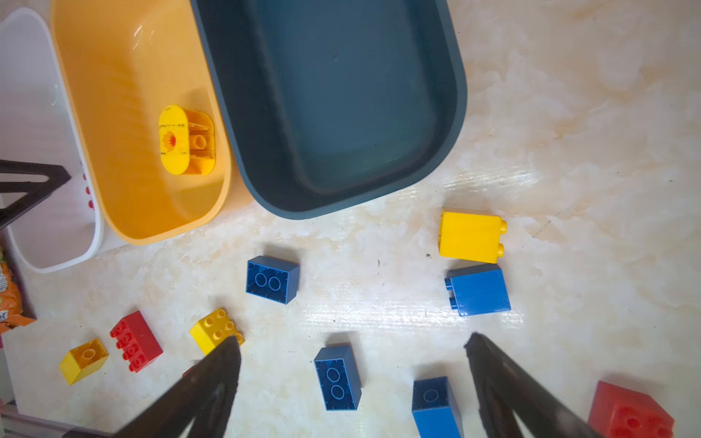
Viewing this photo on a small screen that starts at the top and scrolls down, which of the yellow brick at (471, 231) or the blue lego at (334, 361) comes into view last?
the blue lego
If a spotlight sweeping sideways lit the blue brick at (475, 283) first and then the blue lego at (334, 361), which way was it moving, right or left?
left
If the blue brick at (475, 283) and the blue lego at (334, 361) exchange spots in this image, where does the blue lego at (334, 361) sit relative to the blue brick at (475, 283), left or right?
right
